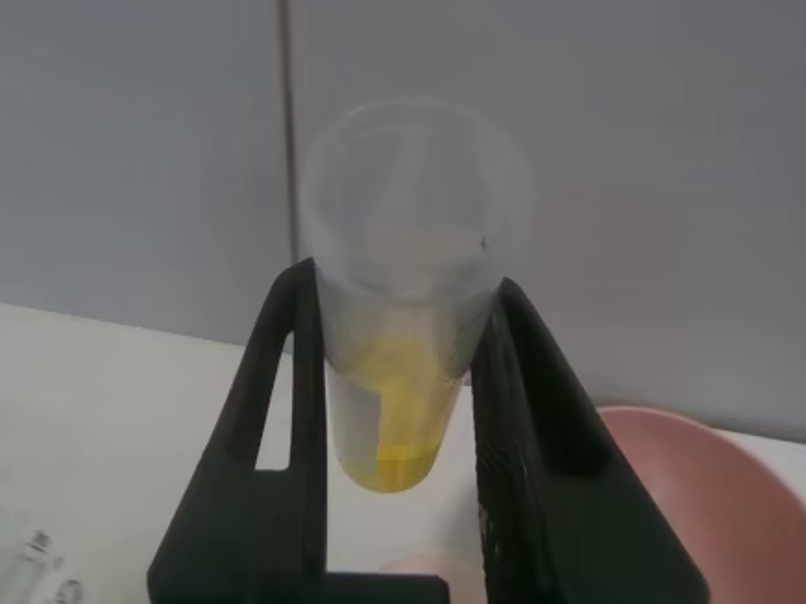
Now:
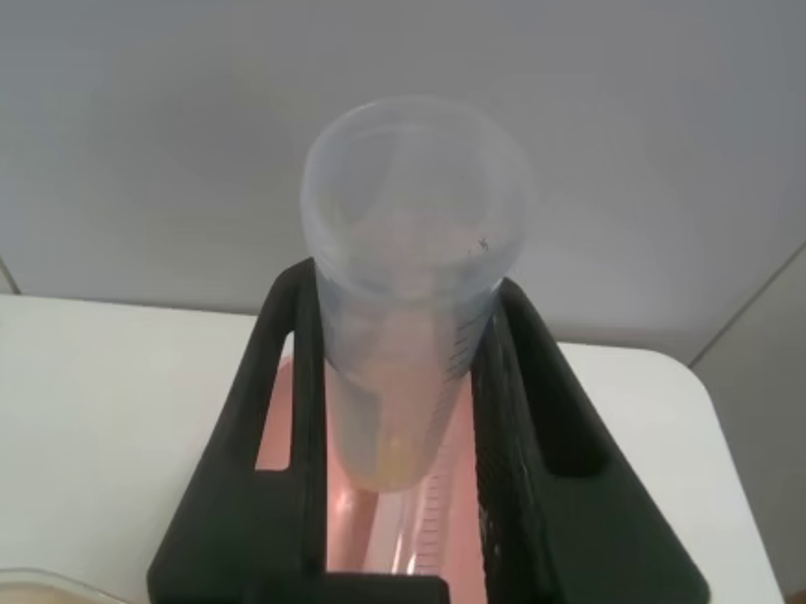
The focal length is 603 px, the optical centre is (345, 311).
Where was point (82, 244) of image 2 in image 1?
hidden
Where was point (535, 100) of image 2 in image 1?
[758, 253]
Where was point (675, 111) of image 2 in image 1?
out of view
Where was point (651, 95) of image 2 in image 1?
out of view
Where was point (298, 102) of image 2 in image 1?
[576, 243]
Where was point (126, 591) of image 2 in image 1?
hidden
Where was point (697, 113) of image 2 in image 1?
out of view
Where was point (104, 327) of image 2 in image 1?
hidden
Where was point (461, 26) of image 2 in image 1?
[712, 205]
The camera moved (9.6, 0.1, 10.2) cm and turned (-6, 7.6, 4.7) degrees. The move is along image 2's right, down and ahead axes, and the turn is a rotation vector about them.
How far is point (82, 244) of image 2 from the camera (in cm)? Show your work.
Same point in image 1: hidden, so can't triangulate
Depth ≈ 30.2 cm
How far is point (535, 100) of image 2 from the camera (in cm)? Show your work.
Same point in image 1: (758, 253)
Lens distortion: small
With the camera's turn undone = (758, 253) rotated by (6, -7.6, -4.7) degrees = (648, 167)
Shift in x = 648 - 535 = 113 px
Pixels from centre = 648 - 345 = 303 px
Depth = (focal length × move right - pixels from centre × move ahead) / shift = (603 × 9.6 - 303 × 10.2) / 113 = (5788.8 - 3090.6) / 113 = 2698.2 / 113 = 23.9 cm
